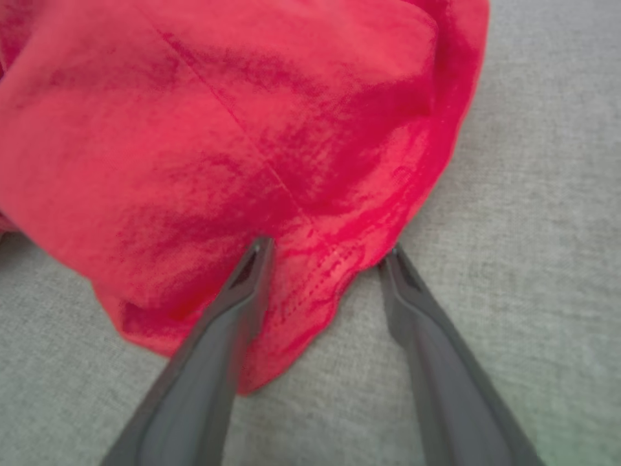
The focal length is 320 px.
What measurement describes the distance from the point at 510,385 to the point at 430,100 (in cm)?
8.6

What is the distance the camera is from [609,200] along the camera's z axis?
8.5 cm

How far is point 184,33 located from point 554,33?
16.8 centimetres

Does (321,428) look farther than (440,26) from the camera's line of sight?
No

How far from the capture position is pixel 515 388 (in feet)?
0.221

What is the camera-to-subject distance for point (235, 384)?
7.3 cm

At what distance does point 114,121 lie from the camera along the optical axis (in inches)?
3.49

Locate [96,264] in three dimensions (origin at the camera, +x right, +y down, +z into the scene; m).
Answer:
(-0.056, 0.008, 0.084)

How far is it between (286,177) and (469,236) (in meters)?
0.057

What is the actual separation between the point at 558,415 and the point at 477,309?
27 mm

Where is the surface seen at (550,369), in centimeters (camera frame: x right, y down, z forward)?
(5.4, 3.1, 6.7)

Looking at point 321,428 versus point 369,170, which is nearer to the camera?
point 321,428

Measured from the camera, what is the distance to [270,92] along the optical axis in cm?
9.2

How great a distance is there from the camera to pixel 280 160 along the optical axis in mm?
95

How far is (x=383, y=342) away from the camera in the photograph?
8.0 centimetres

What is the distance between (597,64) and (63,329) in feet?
0.749

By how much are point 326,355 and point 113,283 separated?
0.059m

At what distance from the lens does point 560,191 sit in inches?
3.55

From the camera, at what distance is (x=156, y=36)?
0.283 ft

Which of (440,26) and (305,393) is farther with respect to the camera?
(440,26)

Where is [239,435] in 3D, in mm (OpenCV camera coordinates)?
(-17, 49, 78)
